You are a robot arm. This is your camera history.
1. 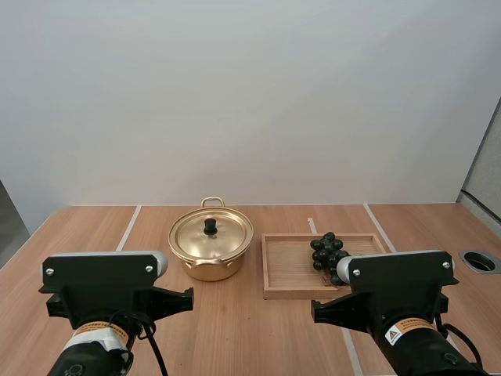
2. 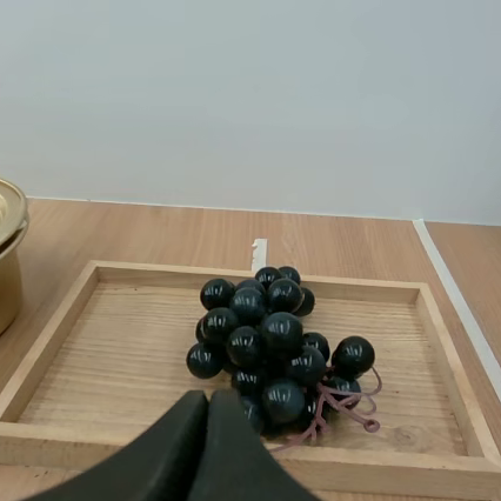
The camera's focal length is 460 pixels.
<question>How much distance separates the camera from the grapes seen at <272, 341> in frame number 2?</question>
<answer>Approx. 22.6 cm</answer>
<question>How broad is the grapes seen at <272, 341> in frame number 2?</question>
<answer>Approx. 2.0 cm</answer>
